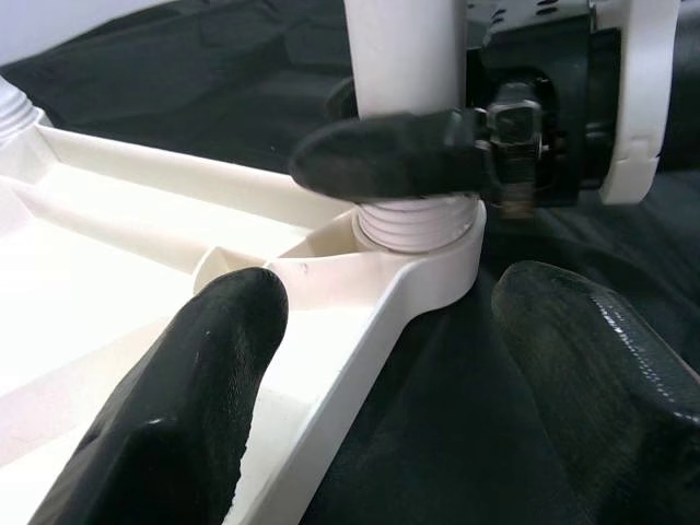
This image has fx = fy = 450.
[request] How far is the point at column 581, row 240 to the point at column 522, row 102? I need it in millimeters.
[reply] about 135 mm
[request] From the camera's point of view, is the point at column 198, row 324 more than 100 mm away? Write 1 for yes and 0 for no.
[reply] 0
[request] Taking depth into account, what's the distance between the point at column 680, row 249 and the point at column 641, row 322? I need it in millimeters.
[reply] about 191 mm
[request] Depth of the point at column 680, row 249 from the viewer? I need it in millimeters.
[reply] about 216 mm
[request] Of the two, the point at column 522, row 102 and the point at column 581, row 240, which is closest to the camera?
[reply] the point at column 522, row 102
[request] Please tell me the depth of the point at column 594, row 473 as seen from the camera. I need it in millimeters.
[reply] about 66 mm
